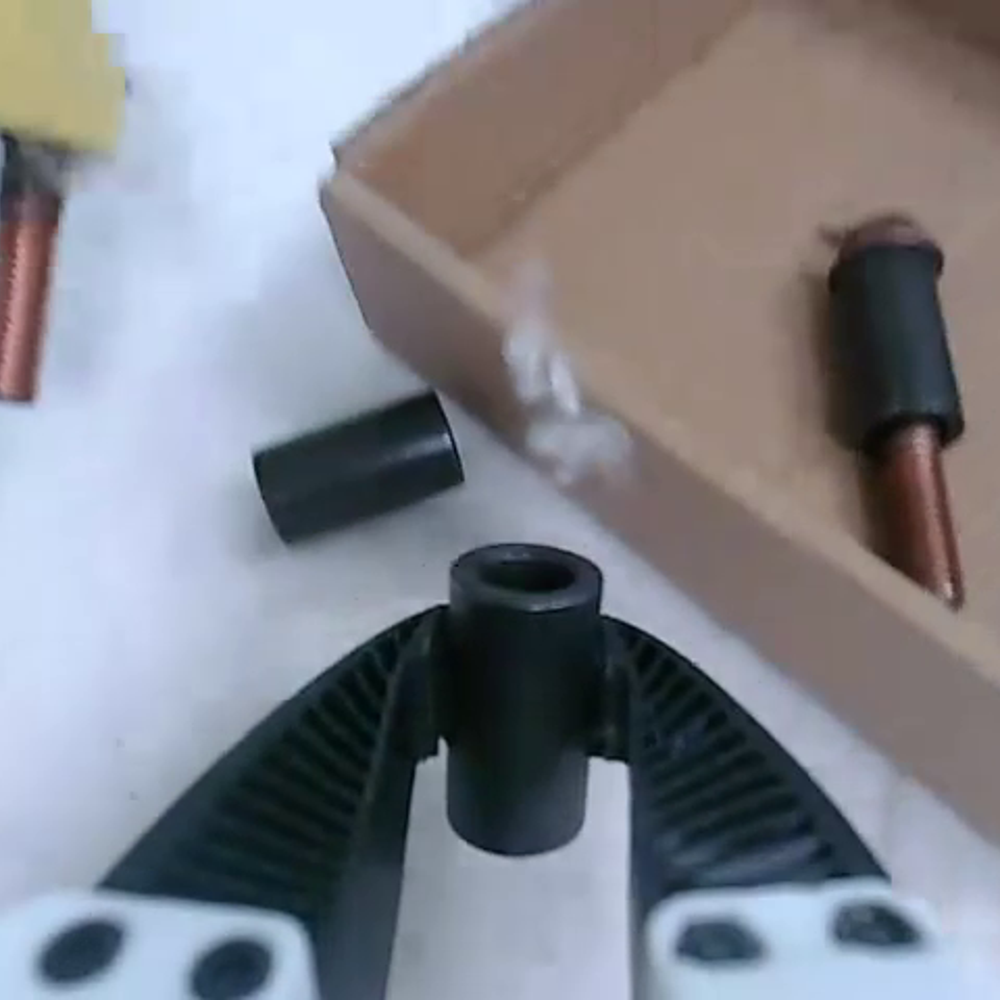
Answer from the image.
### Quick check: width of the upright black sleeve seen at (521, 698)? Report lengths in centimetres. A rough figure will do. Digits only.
2

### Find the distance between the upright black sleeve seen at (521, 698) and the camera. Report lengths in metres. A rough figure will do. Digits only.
0.11

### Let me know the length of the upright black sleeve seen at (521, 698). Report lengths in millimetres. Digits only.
39

